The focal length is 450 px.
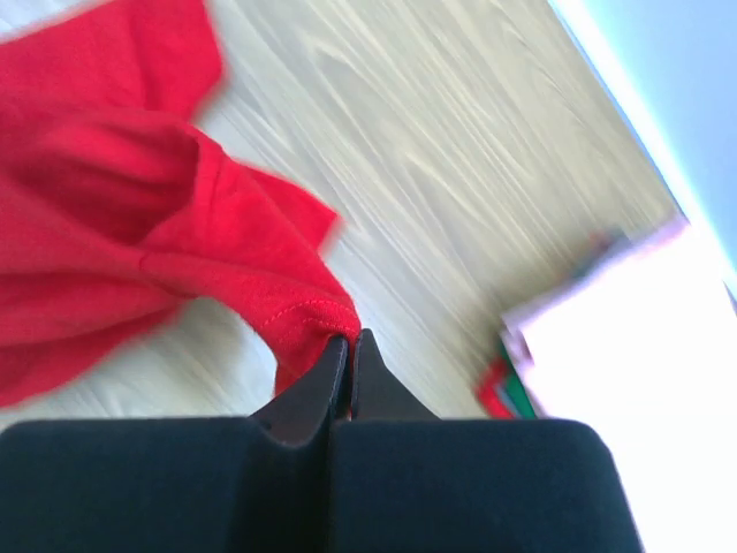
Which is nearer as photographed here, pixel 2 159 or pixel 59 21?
pixel 2 159

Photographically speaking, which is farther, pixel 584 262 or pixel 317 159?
pixel 584 262

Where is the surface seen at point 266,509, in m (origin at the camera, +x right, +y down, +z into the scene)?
(-0.010, 0.023, 0.045)

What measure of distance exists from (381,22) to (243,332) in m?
0.279

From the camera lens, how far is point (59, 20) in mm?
289

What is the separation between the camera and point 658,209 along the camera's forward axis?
1.610 feet

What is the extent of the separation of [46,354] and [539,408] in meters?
0.336

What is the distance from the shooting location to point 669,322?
0.355 m

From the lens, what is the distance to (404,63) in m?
0.385

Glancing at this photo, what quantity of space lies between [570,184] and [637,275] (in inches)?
5.25

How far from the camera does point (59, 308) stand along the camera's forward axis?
24.3 centimetres

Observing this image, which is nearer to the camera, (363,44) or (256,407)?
(256,407)

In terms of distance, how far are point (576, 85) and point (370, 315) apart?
1.040 feet

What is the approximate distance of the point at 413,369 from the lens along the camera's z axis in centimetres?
38.2

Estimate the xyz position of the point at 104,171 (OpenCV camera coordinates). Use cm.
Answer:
(-14.5, -5.8, 24.3)

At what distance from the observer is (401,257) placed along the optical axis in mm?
380

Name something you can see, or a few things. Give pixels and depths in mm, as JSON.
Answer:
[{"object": "red t-shirt", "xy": [115, 230], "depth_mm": 266}]

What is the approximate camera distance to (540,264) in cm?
43.2
